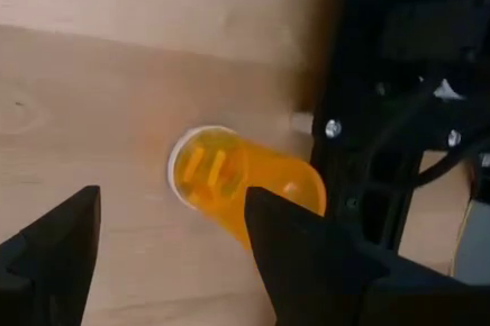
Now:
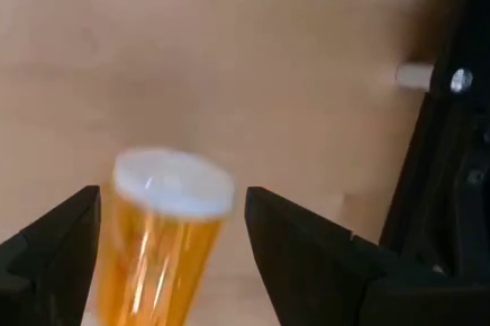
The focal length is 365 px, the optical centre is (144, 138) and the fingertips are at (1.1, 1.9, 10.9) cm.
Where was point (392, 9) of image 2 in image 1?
[281, 69]
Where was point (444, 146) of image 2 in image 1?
[328, 180]
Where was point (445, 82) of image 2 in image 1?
[321, 130]
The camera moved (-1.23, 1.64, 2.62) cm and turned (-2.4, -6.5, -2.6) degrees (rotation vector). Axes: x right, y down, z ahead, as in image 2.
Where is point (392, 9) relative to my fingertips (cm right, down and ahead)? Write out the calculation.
Same point in image 1: (281, 69)
Lens distortion: small
Corrected for the turn = (281, 69) rotated by (2.4, 6.5, 2.6) degrees = (336, 57)
Shift in x = 336 - 392 = -56 px
Pixels from centre = 336 - 144 = 192 px
Depth = (focal length * move right - pixels from centre * move ahead) / shift = (365 * (-1.23) - 192 * 2.62) / (-56) = (-448.95 - 503.04) / (-56) = -951.99 / (-56) = 17.0 cm
Right of the camera ~ 11.7 cm
Down from the camera ~ -6.1 cm
From the fingertips = (right, down, depth) - fingertips = (11.7, -6.1, 17.0) - (1.1, 1.9, 10.9) = (10.6, -8.0, 6.1) cm
Is that point where the fingertips would close? no
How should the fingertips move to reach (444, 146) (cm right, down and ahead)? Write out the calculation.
Same point in image 1: (328, 180)
Lens distortion: small
Corrected for the turn = (328, 180) rotated by (2.4, 6.5, 2.6) degrees = (380, 177)
Shift in x = 380 - 444 = -64 px
Pixels from centre = 380 - 144 = 236 px
Depth = (focal length * move right - pixels from centre * move ahead) / shift = (365 * (-1.23) - 236 * 2.62) / (-64) = (-448.95 - 618.32) / (-64) = -1067.27 / (-64) = 16.7 cm
Right of the camera ~ 13.9 cm
Down from the camera ~ 0.4 cm
From the fingertips = (right, down, depth) - fingertips = (13.9, 0.4, 16.7) - (1.1, 1.9, 10.9) = (12.8, -1.5, 5.8) cm
Is that point where the fingertips would close? no
